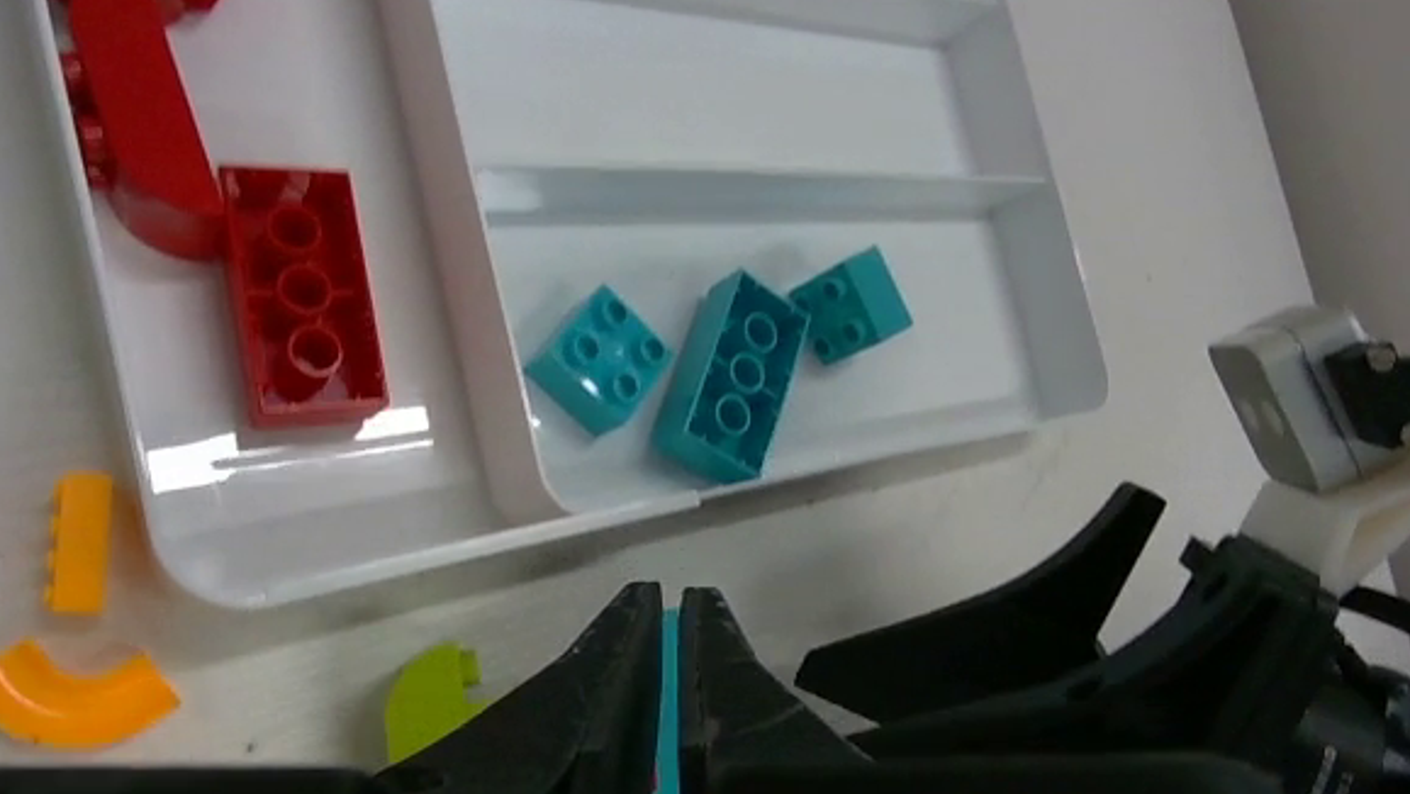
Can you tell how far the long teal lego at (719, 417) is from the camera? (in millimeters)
311 millimeters
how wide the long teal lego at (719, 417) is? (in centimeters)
3.7 centimeters
